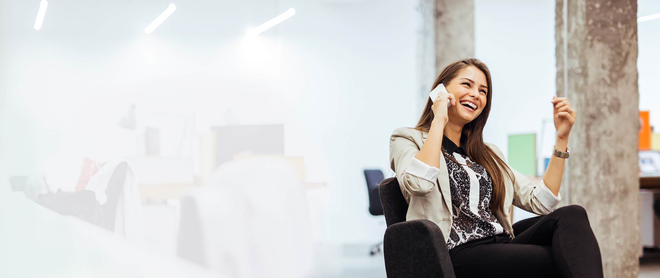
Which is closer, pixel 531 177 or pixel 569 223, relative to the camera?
pixel 569 223

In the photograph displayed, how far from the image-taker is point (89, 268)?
253 centimetres

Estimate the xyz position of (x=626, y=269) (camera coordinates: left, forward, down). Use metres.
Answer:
(-1.77, 2.85, 0.78)

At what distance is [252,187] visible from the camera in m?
3.10

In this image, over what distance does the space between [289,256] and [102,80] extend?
5.24ft

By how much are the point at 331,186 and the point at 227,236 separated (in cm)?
100

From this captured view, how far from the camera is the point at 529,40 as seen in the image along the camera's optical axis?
605cm

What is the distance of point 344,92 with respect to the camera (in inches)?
150

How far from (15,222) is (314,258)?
5.99 ft

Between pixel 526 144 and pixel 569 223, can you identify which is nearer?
pixel 569 223

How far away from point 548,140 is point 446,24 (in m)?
1.80

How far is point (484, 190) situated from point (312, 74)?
199 centimetres

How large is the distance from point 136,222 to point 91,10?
1.25m

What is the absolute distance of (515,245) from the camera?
5.11 ft

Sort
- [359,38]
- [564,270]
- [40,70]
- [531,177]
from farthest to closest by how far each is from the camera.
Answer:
[531,177] → [359,38] → [40,70] → [564,270]

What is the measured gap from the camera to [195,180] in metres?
2.92

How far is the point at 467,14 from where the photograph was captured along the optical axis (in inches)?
189

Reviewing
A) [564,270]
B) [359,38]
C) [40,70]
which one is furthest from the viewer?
[359,38]

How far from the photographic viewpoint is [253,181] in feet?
10.2

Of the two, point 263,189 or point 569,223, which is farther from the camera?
point 263,189

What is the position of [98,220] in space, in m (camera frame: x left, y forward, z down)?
(1.27, 2.61, 0.45)

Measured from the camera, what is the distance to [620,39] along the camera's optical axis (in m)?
2.84

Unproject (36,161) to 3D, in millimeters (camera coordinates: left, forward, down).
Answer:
(1540, 2506, 118)
